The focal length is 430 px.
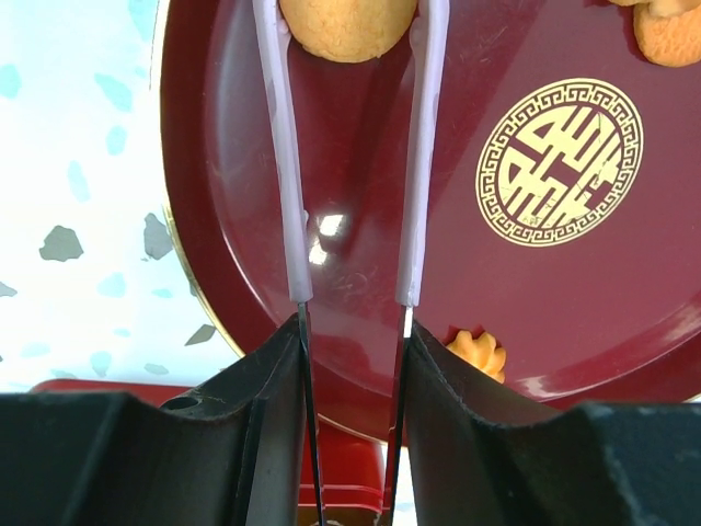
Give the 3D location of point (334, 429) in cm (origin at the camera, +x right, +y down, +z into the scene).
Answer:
(-1.2, 8.1, 21.8)

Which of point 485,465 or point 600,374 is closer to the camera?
point 485,465

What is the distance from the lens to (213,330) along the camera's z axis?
0.671 feet

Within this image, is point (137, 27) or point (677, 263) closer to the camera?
point (137, 27)

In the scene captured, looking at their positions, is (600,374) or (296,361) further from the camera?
(600,374)

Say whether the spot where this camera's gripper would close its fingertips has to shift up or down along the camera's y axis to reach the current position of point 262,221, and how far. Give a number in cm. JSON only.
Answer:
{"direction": "up", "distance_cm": 3.7}

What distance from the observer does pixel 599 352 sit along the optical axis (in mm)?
234

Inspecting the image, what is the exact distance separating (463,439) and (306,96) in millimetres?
129

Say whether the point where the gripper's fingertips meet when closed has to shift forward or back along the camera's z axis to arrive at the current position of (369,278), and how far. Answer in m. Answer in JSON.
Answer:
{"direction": "forward", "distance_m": 0.045}

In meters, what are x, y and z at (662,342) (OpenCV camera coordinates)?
(0.166, 0.040, 0.234)

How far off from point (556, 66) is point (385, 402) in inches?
6.83

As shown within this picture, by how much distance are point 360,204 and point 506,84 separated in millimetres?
70

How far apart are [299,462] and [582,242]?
0.515 feet

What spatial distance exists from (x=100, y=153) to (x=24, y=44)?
3.8 cm

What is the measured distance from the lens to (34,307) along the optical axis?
188mm

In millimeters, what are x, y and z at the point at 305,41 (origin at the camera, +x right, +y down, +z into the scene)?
(-17, -71, 133)

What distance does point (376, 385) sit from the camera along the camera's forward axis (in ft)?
0.75

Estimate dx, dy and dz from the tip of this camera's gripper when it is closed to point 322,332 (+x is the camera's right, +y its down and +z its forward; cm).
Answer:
(-1.6, 1.2, 5.9)

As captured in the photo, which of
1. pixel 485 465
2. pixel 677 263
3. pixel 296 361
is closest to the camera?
pixel 485 465

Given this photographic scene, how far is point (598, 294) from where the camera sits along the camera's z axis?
21.3 centimetres

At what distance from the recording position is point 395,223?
0.18 m

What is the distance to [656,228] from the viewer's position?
0.20 m

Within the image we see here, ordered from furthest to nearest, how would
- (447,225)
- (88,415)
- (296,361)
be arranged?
(447,225), (296,361), (88,415)

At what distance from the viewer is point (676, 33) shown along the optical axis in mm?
147

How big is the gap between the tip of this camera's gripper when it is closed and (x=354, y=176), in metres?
0.06

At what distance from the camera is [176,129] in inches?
5.46

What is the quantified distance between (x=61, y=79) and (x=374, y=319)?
0.15m
